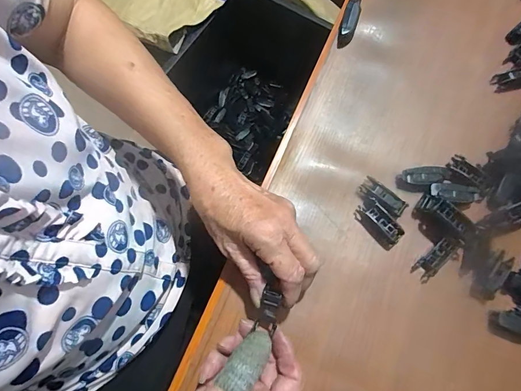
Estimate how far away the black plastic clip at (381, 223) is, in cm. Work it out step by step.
Edge pixels: (364, 204), (398, 242)
Real size ≈ 5.0 cm
Size in the image = √((398 - 364)² + (242 - 204)²) = 51 px
Focal length ≈ 350 px
Depth = focal length · real size / size in the image = 350 · 5.0 / 51 = 34.3 cm
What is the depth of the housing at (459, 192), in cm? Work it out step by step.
Edge pixels: (429, 188), (481, 198)
Real size ≈ 5.3 cm
Size in the image = √((481 - 429)² + (198 - 188)²) = 53 px
Depth = focal length · real size / size in the image = 350 · 5.3 / 53 = 35.0 cm
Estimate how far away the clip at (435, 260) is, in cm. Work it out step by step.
Edge pixels: (460, 241), (421, 281)
Real size ≈ 5.4 cm
Size in the image = √((460 - 421)² + (281 - 241)²) = 56 px
Depth = focal length · real size / size in the image = 350 · 5.4 / 56 = 33.8 cm
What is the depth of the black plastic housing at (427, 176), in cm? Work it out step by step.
Edge pixels: (398, 176), (449, 174)
Real size ≈ 5.2 cm
Size in the image = √((449 - 398)² + (176 - 174)²) = 51 px
Depth = focal length · real size / size in the image = 350 · 5.2 / 51 = 35.7 cm
